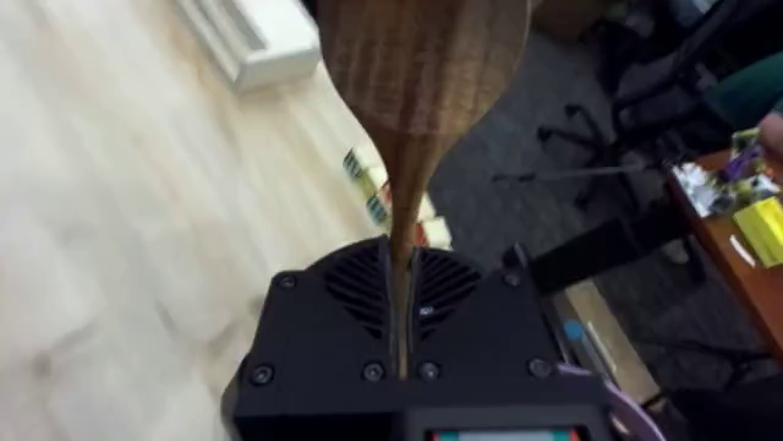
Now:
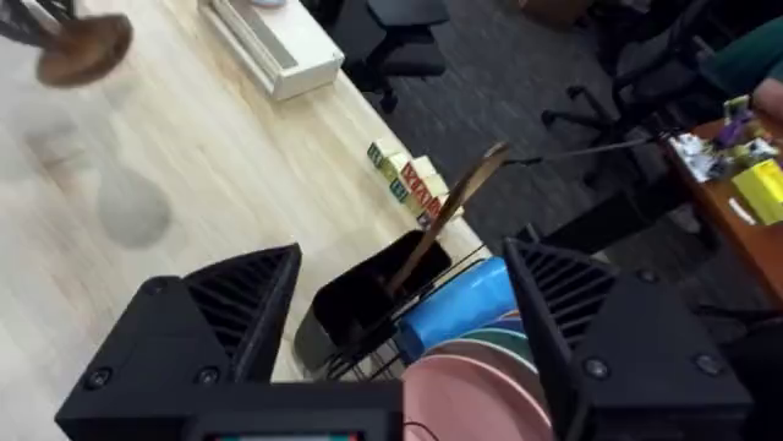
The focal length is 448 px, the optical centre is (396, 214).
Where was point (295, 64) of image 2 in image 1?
[267, 48]
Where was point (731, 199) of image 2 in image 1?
[731, 236]
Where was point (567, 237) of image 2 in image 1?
[555, 260]
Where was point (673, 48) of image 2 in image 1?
[676, 73]
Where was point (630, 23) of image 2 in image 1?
[632, 46]
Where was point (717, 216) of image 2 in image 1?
[717, 254]
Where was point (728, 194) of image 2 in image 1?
[729, 231]
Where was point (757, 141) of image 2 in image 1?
[760, 177]
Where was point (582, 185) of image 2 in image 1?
[574, 207]
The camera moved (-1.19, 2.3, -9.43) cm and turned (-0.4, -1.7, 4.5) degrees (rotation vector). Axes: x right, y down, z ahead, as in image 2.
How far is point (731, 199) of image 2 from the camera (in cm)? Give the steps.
Match in image 1: (731, 236)
Lens distortion: small
With the camera's turn undone = (731, 236) rotated by (0.4, 1.7, -4.5) degrees = (753, 206)
Shift in x = 753 - 731 = 22 px
Pixels from centre = 753 - 396 = 357 px
Depth = (focal length * move right - pixels from centre * move ahead) / shift = (448 * (-1.19) - 357 * (-9.43)) / 22 = (-533.12 - (-3366.51)) / 22 = 2833.39 / 22 = 128.8 cm
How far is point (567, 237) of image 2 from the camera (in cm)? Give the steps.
Match in image 1: (555, 260)
Lens distortion: small
With the camera's turn undone = (555, 260) rotated by (0.4, 1.7, -4.5) degrees = (573, 244)
Shift in y = 244 - 237 = 7 px, too small to triangulate
Depth: about 171.5 cm
